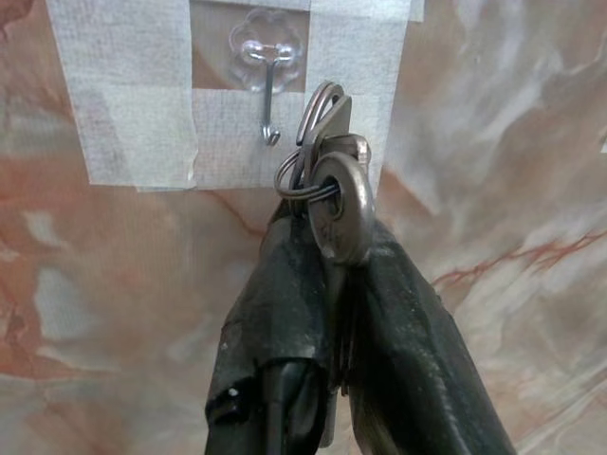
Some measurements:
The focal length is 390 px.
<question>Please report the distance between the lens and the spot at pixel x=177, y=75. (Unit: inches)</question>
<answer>about 4.4 inches</answer>
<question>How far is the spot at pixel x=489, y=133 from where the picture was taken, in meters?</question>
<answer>about 0.158 meters</answer>
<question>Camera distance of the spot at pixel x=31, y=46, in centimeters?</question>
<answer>about 10.0 centimeters</answer>
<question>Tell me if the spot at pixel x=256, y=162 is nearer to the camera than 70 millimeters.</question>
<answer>no</answer>
